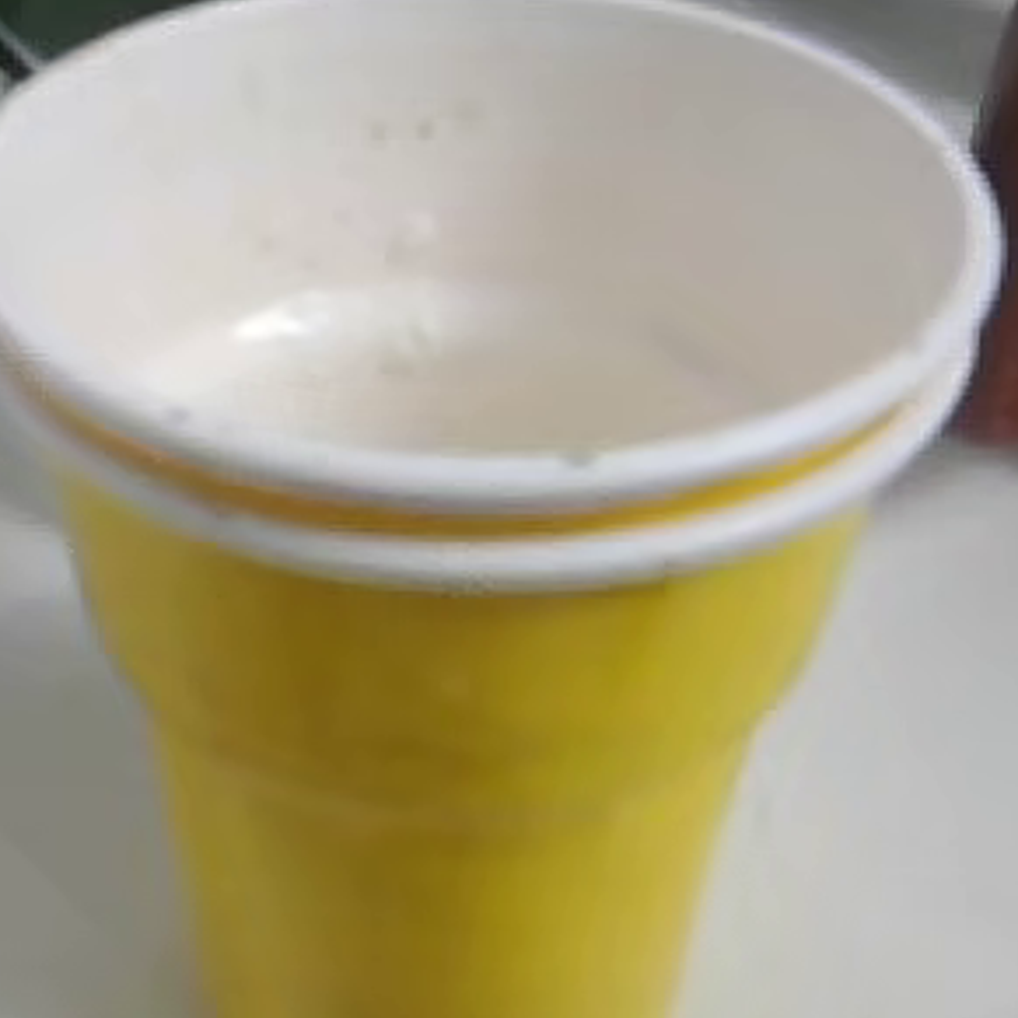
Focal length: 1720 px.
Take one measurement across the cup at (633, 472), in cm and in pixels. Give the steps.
True size: about 6.0 cm
Endpoints: (117, 660), (966, 352)
Size in the image = sqrt((966 - 117)^2 + (660 - 352)^2) = 903 px
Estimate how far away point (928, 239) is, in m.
0.124
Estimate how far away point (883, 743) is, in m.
0.195
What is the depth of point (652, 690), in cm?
11.3
